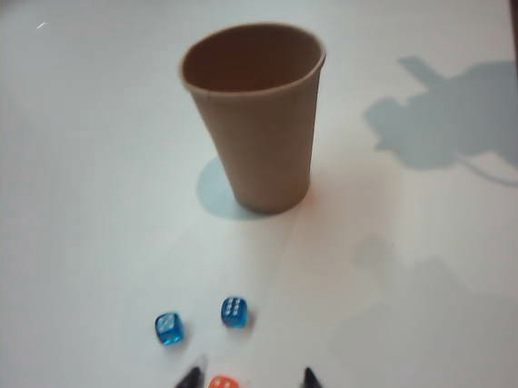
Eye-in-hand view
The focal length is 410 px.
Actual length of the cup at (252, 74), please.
4.1 inches

